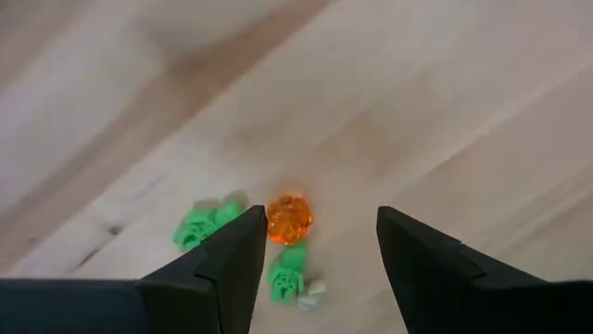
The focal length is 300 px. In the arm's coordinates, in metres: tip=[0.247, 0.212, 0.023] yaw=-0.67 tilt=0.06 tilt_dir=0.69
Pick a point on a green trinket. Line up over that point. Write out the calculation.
Green trinket: at (200, 225)
Going straight down, the gripper lands at: (319, 188)
Gap right in the image ≈ -0.057 m
Gap up in the image ≈ -0.017 m
Image right, in the arm's axes = (cos(yaw), sin(yaw)) = (cos(-0.67), sin(-0.67)) = (0.784, -0.621)
Image up, in the arm's axes = (-sin(yaw), cos(yaw)) = (0.621, 0.784)
Move = gap right × image right + gap up × image up = -0.057 × (0.784, -0.621) + (-0.017) × (0.621, 0.784) = (-0.055, 0.022) m
Target = tip + move = (0.247, 0.212) + (-0.055, 0.022) = (0.192, 0.234) m
Length of the move = √((-0.055)² + 0.022²) = 0.059 m
Lined up before moving (within 0.02 m)? 0.059 ≥ 0.02, so no
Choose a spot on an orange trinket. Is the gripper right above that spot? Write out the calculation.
Orange trinket: at (289, 220)
Going straight down, the gripper lands at: (319, 188)
Gap right in the image ≈ -0.014 m
Gap up in the image ≈ -0.013 m
Image right, in the arm's axes = (cos(yaw), sin(yaw)) = (cos(-0.67), sin(-0.67)) = (0.784, -0.621)
Image up, in the arm's axes = (-sin(yaw), cos(yaw)) = (0.621, 0.784)
Move = gap right × image right + gap up × image up = -0.014 × (0.784, -0.621) + (-0.013) × (0.621, 0.784) = (-0.019, -0.001) m
Target = tip + move = (0.247, 0.212) + (-0.019, -0.001) = (0.228, 0.211) m
Length of the move = √((-0.019)² + (-0.001)²) = 0.019 m
Lined up (within 0.02 m)? 0.019 < 0.02, so yes
